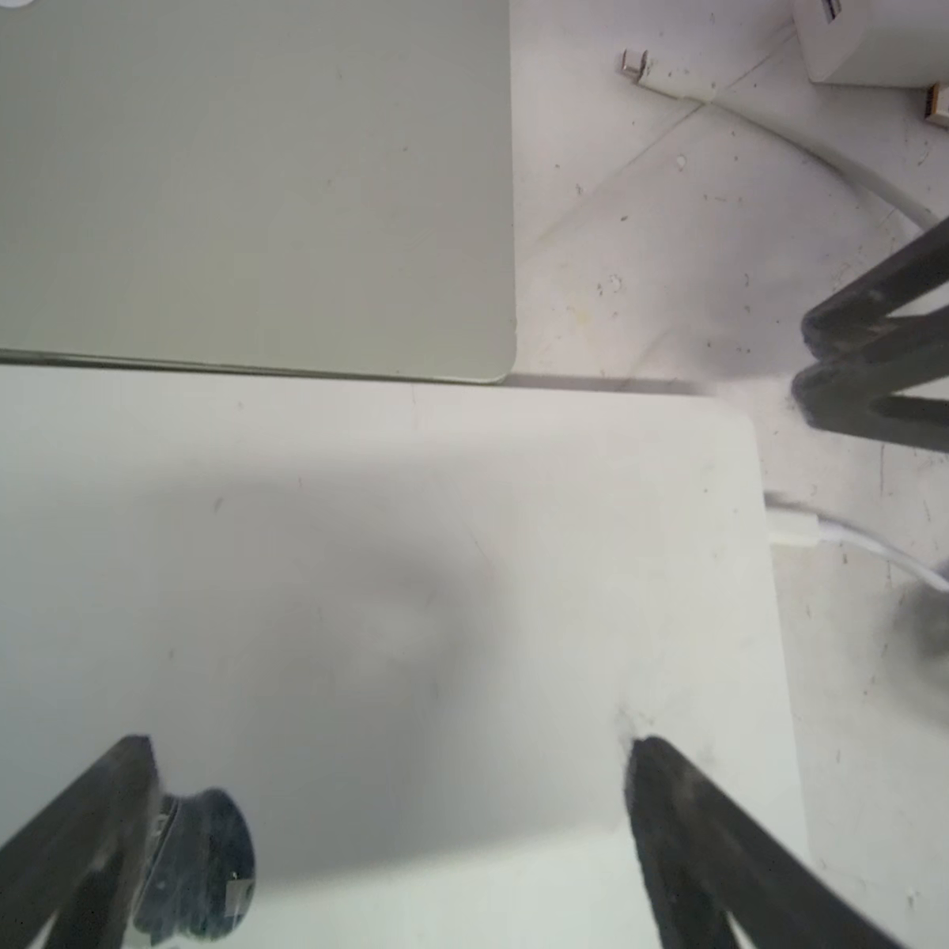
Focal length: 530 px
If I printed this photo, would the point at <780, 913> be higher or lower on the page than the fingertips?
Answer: lower
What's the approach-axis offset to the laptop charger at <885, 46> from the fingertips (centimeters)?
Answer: about 17.9cm
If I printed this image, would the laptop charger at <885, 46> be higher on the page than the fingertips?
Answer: yes
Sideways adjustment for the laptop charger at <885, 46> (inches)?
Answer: 7.1in right
